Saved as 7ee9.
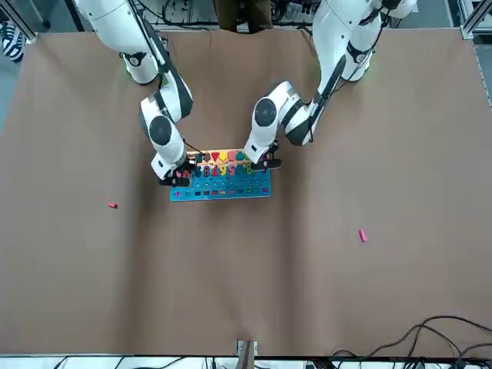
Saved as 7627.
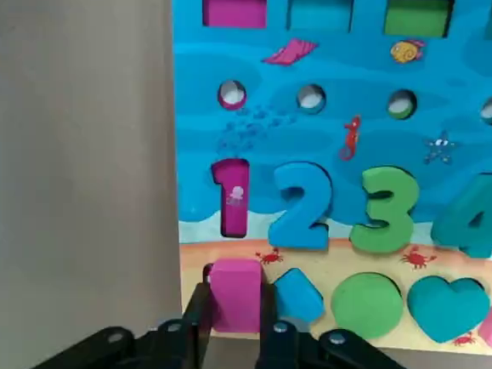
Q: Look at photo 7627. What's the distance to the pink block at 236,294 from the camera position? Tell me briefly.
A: Close to 0.141 metres.
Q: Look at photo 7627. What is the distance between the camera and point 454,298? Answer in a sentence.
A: Its depth is about 0.149 metres.
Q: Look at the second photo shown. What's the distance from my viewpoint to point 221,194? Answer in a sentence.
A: I'd say 0.147 metres.
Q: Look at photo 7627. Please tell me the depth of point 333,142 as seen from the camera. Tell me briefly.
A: Estimated at 0.136 metres.
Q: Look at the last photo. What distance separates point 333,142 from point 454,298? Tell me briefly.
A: 0.095 metres or so.
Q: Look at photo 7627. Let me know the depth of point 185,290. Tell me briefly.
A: Depth: 0.162 metres.
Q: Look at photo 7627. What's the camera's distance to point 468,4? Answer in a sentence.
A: I'd say 0.118 metres.
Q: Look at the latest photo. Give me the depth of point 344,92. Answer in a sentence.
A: The camera is 0.130 metres from point 344,92.
